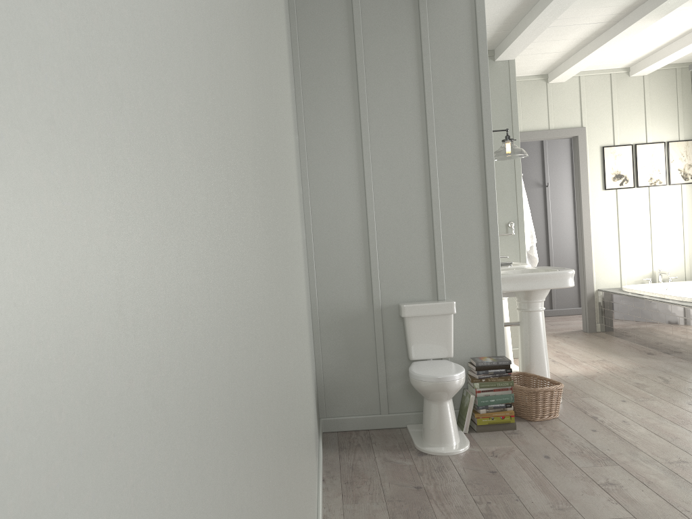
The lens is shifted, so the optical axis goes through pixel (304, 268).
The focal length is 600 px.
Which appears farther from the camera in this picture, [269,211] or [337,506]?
[337,506]

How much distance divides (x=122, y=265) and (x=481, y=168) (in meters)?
3.59

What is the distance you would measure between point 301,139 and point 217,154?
3100 mm

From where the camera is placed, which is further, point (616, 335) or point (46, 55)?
point (616, 335)

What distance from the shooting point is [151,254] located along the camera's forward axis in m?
0.38

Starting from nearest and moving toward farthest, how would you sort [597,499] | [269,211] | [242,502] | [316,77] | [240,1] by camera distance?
[242,502], [240,1], [269,211], [597,499], [316,77]

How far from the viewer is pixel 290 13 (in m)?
3.64

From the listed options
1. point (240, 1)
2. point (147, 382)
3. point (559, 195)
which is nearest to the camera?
point (147, 382)

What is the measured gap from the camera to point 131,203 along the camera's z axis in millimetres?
343

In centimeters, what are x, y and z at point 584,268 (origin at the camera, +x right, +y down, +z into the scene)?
(301, 0, 640)

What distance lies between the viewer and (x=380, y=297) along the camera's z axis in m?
3.71

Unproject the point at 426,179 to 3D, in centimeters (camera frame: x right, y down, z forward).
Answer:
(75, -55, 367)

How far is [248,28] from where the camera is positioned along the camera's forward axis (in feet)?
3.57

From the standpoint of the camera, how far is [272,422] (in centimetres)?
100

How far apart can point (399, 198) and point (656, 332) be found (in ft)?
10.5

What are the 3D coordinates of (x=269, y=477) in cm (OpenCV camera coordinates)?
(-5, 32, 91)

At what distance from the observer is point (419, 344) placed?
11.8ft

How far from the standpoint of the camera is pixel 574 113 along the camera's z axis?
6338mm

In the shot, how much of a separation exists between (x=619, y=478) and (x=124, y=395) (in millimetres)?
3058

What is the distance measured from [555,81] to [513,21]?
192 centimetres

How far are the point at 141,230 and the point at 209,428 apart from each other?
0.22 m

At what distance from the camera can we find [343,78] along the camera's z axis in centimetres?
365

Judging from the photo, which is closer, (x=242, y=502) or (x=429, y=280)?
(x=242, y=502)
